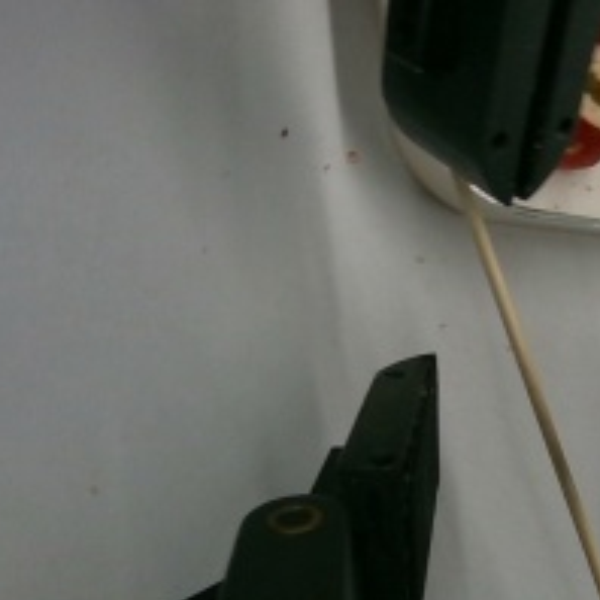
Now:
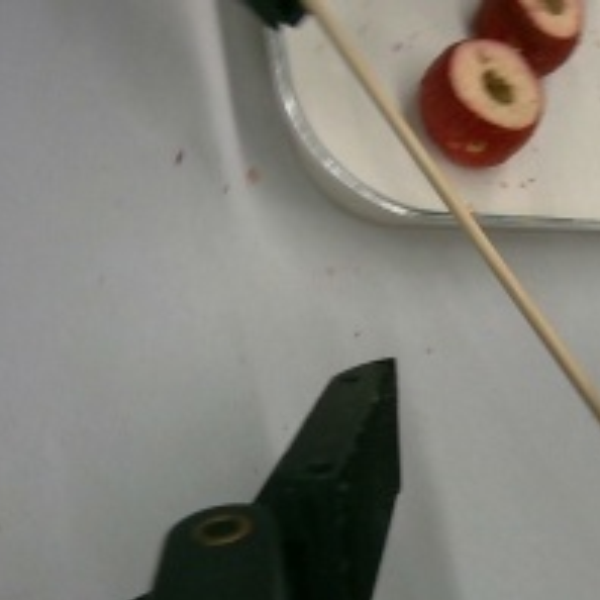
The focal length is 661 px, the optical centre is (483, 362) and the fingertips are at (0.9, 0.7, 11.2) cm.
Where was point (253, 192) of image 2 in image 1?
[351, 173]
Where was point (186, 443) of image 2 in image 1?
[276, 420]
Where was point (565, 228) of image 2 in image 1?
out of view
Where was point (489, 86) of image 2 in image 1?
[590, 88]
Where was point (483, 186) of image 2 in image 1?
[569, 188]
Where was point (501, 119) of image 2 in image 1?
out of view
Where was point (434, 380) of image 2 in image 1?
[512, 377]
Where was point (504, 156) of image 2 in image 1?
[596, 159]
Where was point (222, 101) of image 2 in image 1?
[329, 76]
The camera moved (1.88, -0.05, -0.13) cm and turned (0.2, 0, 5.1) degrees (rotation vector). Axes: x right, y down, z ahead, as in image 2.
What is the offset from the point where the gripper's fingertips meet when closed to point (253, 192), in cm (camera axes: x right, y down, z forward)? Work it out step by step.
Same point in image 1: (351, 173)
Lens distortion: small
Without the rotation = (351, 173) rotated by (-0.2, 0, -5.1) degrees = (335, 188)
Parallax in x = 335 - 253 = 82 px
Pixels from centre = 335 - 483 = -148 px
Depth = (focal length * move right - pixels from centre * move ahead) / parallax = (661 * 1.88 - (-148) * (-0.13)) / 82 = (1242.68 - 19.24) / 82 = 1223.44 / 82 = 14.9 cm
Right of the camera = (x - centre x) * depth / focal length = (253 - 483) * 14.9 / 661 = -5.2 cm
Down from the camera = (y - centre y) * depth / focal length = (192 - 362) * 14.9 / 661 = -3.8 cm
Offset = (right, down, depth) - fingertips = (-5.2, -3.8, 14.9) - (0.9, 0.7, 11.2) = (-6.1, -4.5, 3.7) cm
Between the fingers? no
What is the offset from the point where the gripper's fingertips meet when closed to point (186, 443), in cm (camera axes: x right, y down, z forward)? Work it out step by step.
Same point in image 1: (276, 420)
Lens distortion: small
Without the rotation = (276, 420) rotated by (-0.2, 0, -5.1) degrees = (282, 441)
Parallax in x = 282 - 186 = 96 px
Pixels from centre = 282 - 483 = -201 px
Depth = (focal length * move right - pixels from centre * move ahead) / parallax = (661 * 1.88 - (-201) * (-0.13)) / 96 = (1242.68 - 26.13) / 96 = 1216.55 / 96 = 12.7 cm
Right of the camera = (x - centre x) * depth / focal length = (186 - 483) * 12.7 / 661 = -5.7 cm
Down from the camera = (y - centre y) * depth / focal length = (443 - 362) * 12.7 / 661 = 1.6 cm
Offset = (right, down, depth) - fingertips = (-5.7, 1.6, 12.7) - (0.9, 0.7, 11.2) = (-6.6, 0.9, 1.5) cm
Between the fingers? no
